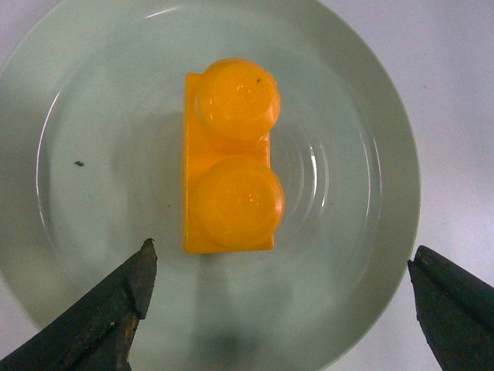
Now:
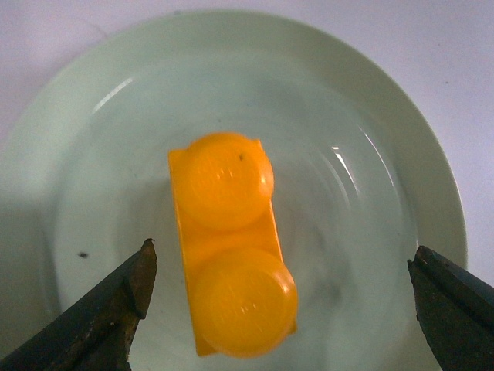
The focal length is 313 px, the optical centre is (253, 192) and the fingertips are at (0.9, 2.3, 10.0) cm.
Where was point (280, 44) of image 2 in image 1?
[290, 14]
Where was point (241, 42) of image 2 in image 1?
[256, 3]
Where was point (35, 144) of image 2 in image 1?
[49, 49]
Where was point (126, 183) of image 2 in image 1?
[131, 107]
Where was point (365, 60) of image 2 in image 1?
[362, 47]
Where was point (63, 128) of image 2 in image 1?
[80, 41]
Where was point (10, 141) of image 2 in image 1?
[25, 39]
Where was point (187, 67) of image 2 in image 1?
[204, 15]
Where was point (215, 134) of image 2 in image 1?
[237, 59]
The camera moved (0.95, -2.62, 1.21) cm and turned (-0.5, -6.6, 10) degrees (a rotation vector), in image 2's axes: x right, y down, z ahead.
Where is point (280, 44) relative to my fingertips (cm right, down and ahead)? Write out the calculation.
Match in image 1: (290, 14)
Lens distortion: small
With the camera's turn undone = (290, 14) rotated by (0.5, 6.6, -10) degrees = (295, 1)
Parallax in y = 1 - 44 = -43 px
Pixels from centre = 1 - 192 = -191 px
Depth = (focal length * move down - pixels from centre * move ahead) / parallax = (313 * (-2.62) - (-191) * 1.21) / (-43) = (-820.06 - (-231.11)) / (-43) = -588.95 / (-43) = 13.7 cm
Right of the camera = (x - centre x) * depth / focal length = (280 - 253) * 13.7 / 313 = 1.2 cm
Down from the camera = (y - centre y) * depth / focal length = (44 - 192) * 13.7 / 313 = -6.5 cm
From the fingertips = (right, down, depth) - fingertips = (1.2, -6.5, 13.7) - (0.9, 2.3, 10.0) = (0.3, -8.8, 3.7) cm
Between the fingers? no
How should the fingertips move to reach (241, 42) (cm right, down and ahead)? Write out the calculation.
Match in image 1: (256, 3)
Lens distortion: small
With the camera's turn undone = (256, 3) rotated by (0.5, 6.6, -10) degrees = (259, -2)
Parallax in y = -2 - 42 = -44 px
Pixels from centre = -2 - 192 = -194 px
Depth = (focal length * move down - pixels from centre * move ahead) / parallax = (313 * (-2.62) - (-194) * 1.21) / (-44) = (-820.06 - (-234.74)) / (-44) = -585.32 / (-44) = 13.3 cm
Right of the camera = (x - centre x) * depth / focal length = (241 - 253) * 13.3 / 313 = -0.5 cm
Down from the camera = (y - centre y) * depth / focal length = (42 - 192) * 13.3 / 313 = -6.4 cm
From the fingertips = (right, down, depth) - fingertips = (-0.5, -6.4, 13.3) - (0.9, 2.3, 10.0) = (-1.4, -8.7, 3.3) cm
Between the fingers? no
